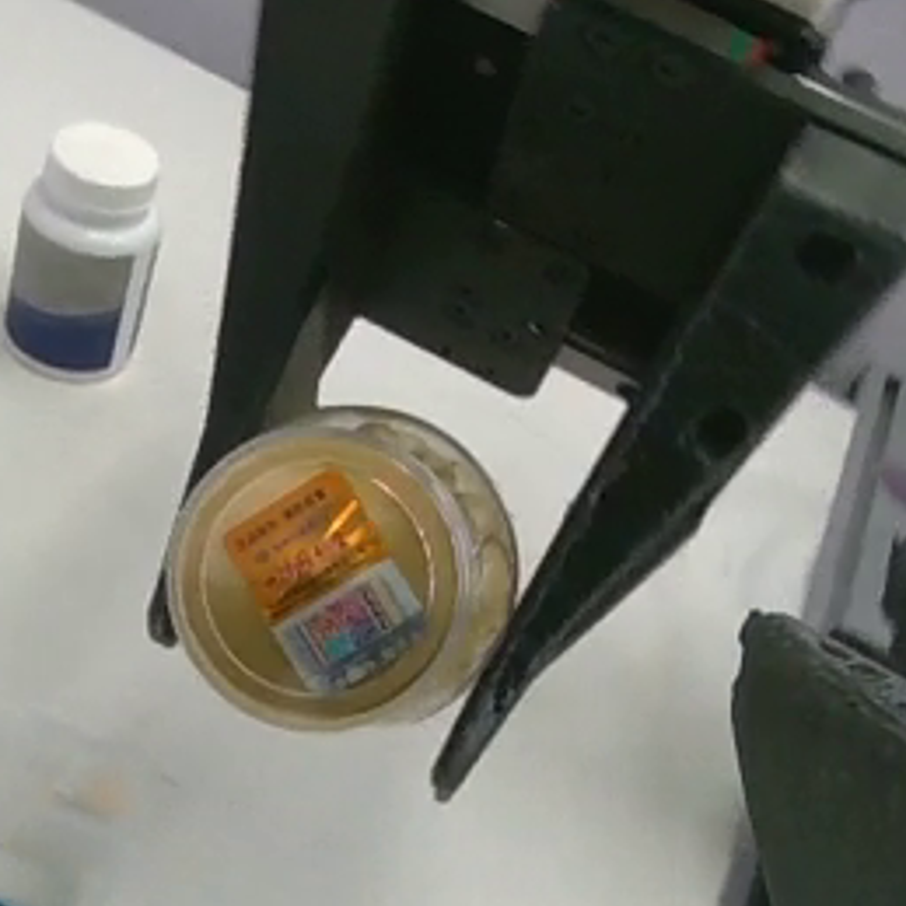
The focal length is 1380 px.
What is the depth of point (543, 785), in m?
0.449
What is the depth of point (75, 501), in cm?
47.6
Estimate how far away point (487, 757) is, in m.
0.451
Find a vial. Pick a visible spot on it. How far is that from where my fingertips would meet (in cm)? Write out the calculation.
Where the fingertips would meet: at (341, 645), depth ≈ 14.9 cm
Vial: at (85, 246), depth ≈ 47.4 cm
Forward = object depth - fingertip depth = 47.4 - 14.9 = 32.5 cm
Right of the fingertips ≈ -8.8 cm
Down from the fingertips ≈ -9.8 cm
Distance = √(forward² + right² + down²) = √(32.5² + (-8.8)² + (-9.8)²) = 35.1 cm
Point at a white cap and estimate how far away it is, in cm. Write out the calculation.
Position in the image: (103, 169)
Edge pixels: (47, 169), (159, 169)
Apparent size = 159 - 47 = 112 px
Physical size ≈ 3.8 cm
Depth = focal length × physical size / apparent size = 1380 × 3.8 / 112 = 46.8 cm
